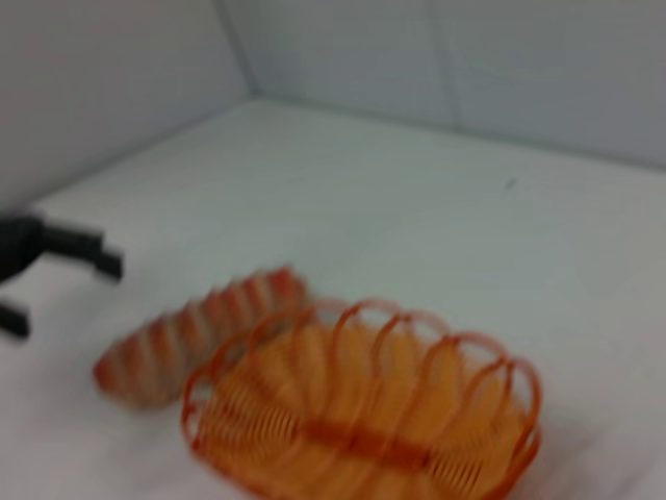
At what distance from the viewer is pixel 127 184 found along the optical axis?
2.494 feet

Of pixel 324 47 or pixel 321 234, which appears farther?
pixel 324 47

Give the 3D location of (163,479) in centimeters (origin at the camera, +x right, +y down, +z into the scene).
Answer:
(-9.5, 12.3, 34.2)

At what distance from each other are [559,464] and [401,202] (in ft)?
0.928

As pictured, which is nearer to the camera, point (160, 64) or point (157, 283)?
point (157, 283)

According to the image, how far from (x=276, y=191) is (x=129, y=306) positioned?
186 millimetres

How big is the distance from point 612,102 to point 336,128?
0.327m

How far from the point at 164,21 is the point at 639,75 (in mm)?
627

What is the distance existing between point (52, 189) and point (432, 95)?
0.516 m

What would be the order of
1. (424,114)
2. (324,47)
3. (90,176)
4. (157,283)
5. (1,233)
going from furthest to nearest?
1. (90,176)
2. (324,47)
3. (424,114)
4. (157,283)
5. (1,233)

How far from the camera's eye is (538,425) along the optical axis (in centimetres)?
30.3

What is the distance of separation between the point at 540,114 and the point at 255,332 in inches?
12.15

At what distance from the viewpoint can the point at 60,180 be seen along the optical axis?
836 mm

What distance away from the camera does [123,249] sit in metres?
0.608

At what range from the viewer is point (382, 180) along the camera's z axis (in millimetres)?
571

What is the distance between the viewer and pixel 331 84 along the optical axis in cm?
77.4

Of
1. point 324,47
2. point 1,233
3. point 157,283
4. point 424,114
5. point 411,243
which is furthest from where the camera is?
point 324,47

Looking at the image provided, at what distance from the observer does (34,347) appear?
1.638 feet

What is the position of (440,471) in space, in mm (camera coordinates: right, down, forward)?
(45, 99, 285)

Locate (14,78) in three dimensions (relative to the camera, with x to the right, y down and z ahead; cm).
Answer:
(-39.4, -20.9, 77.0)

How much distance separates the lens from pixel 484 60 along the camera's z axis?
0.546m

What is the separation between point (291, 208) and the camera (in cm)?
57.8
